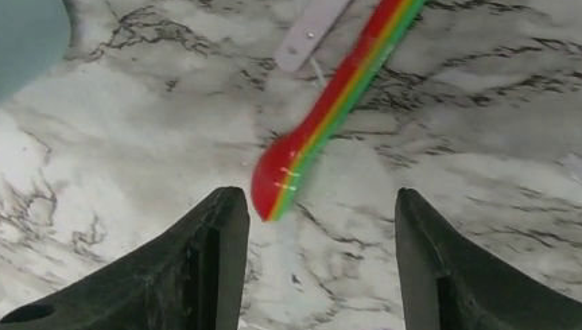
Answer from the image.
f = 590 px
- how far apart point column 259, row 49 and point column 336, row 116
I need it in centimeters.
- My estimate is 3.1 cm.
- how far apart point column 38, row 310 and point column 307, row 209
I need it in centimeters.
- My estimate is 12.8 cm.
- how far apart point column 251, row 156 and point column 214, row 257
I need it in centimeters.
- My estimate is 9.1 cm.
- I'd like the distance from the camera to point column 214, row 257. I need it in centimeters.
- The camera is 11.2 cm from point column 214, row 257.
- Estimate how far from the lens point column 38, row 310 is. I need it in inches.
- 3.2 in, roughly.
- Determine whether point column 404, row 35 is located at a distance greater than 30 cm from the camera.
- no
